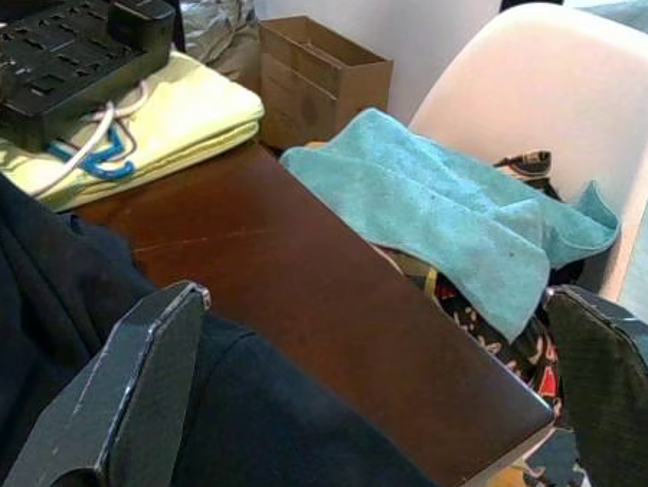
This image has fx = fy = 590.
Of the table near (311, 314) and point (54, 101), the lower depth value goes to the table near (311, 314).
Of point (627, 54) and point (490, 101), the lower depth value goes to point (627, 54).
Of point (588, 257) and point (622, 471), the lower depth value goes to point (622, 471).
